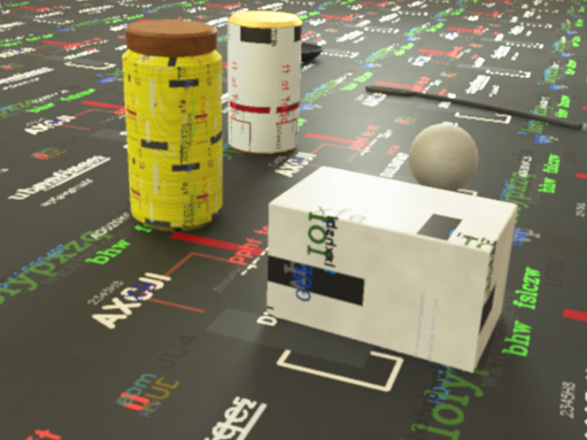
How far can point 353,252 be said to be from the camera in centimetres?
38.5

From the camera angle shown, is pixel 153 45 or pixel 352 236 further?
pixel 153 45

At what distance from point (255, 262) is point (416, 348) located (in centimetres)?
13.9

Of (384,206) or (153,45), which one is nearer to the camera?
(384,206)

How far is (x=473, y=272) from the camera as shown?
1.174 ft

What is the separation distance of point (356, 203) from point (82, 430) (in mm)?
175

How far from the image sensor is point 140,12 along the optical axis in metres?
1.457

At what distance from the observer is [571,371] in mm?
382

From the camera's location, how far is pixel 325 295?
40.3cm

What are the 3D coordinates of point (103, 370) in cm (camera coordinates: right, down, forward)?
(-9.4, 7.5, 37.5)

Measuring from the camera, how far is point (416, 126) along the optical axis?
2.586 feet

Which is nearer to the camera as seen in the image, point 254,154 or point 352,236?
point 352,236

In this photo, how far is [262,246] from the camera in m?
0.509

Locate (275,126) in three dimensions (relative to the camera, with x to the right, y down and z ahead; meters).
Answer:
(-0.017, -0.084, 0.670)

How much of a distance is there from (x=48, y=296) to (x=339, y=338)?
0.172 meters

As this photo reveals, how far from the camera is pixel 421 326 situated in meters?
0.382

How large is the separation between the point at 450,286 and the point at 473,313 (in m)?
0.017

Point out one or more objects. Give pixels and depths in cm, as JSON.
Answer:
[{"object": "can", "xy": [263, 82], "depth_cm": 65.1}, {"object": "ball", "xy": [443, 157], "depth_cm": 57.7}, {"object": "jar", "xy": [174, 123], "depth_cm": 49.0}, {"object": "box", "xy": [391, 263], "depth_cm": 37.7}]
